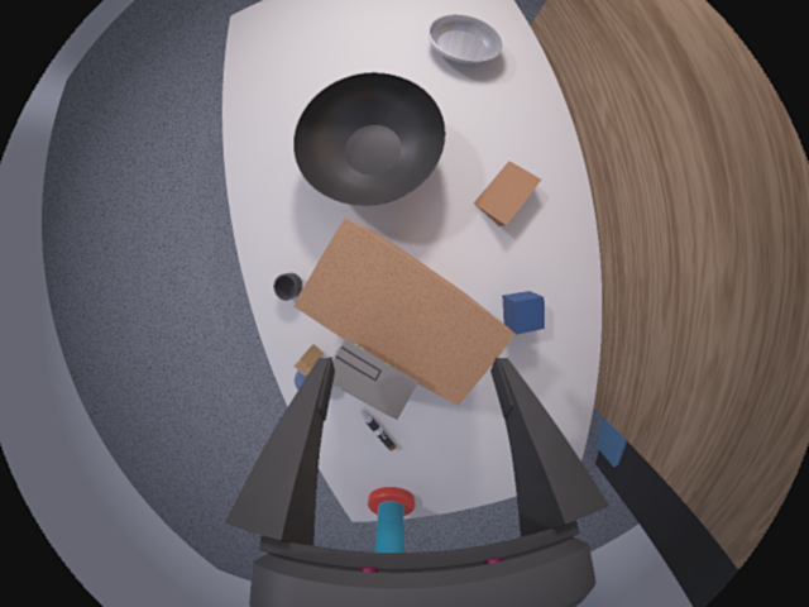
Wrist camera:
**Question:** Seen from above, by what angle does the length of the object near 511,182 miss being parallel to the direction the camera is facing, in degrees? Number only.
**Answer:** 40

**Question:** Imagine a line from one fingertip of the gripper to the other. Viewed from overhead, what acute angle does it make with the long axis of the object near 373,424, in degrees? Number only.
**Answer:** 58

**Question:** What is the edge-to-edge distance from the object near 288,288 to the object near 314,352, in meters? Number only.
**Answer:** 0.066

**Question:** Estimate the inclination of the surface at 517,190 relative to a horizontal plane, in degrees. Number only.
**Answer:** 30

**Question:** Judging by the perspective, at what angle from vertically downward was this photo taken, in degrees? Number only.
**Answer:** 13

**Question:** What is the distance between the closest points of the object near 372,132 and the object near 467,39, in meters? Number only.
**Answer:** 0.088

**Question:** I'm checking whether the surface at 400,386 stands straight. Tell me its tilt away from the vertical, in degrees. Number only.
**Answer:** 60

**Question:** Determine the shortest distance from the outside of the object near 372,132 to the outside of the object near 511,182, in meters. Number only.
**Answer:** 0.072

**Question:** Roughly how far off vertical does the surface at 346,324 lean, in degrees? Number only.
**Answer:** 90

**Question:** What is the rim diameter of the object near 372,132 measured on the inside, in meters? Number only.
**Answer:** 0.158

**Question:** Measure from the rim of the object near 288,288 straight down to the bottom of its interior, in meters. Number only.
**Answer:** 0.016

